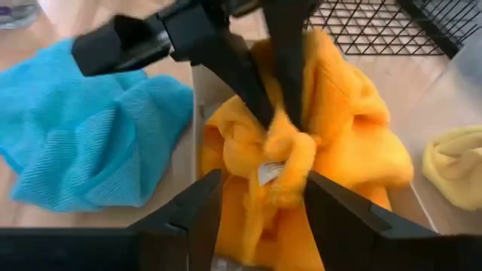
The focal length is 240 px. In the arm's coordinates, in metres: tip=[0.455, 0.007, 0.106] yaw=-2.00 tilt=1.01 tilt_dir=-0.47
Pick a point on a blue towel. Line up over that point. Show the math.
Blue towel: at (91, 128)
Spot straight below the gripper: (264, 185)
Offset right in the image ≈ -0.120 m
Offset up in the image ≈ 0.061 m
Image right, in the arm's axes = (cos(yaw), sin(yaw)) = (cos(-2.00), sin(-2.00)) = (-0.416, -0.909)
Image up, in the arm's axes = (-sin(yaw), cos(yaw)) = (0.909, -0.416)
Move = offset right * image right + offset up * image up = -0.120 * (-0.416, -0.909) + 0.061 * (0.909, -0.416) = (0.105, 0.084) m
Target = tip + move = (0.455, 0.007) + (0.105, 0.084) = (0.560, 0.091) m
Distance to move = sqrt(0.105^2 + 0.084^2) = 0.134 m
Already lined up (within 0.02 m)? 0.134 >= 0.02, so no
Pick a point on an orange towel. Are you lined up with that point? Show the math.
Orange towel: at (350, 149)
Spot straight below the gripper: (264, 185)
Offset right in the image ≈ 0.046 m
Offset up in the image ≈ 0.020 m
Image right, in the arm's axes = (cos(yaw), sin(yaw)) = (cos(-2.00), sin(-2.00)) = (-0.416, -0.909)
Image up, in the arm's axes = (-sin(yaw), cos(yaw)) = (0.909, -0.416)
Move = offset right * image right + offset up * image up = 0.046 * (-0.416, -0.909) + 0.020 * (0.909, -0.416) = (-0.001, -0.050) m
Target = tip + move = (0.455, 0.007) + (-0.001, -0.050) = (0.454, -0.043) m
Distance to move = sqrt((-0.001)^2 + (-0.050)^2) = 0.050 m
Lined up (within 0.02 m)? 0.050 >= 0.02, so no
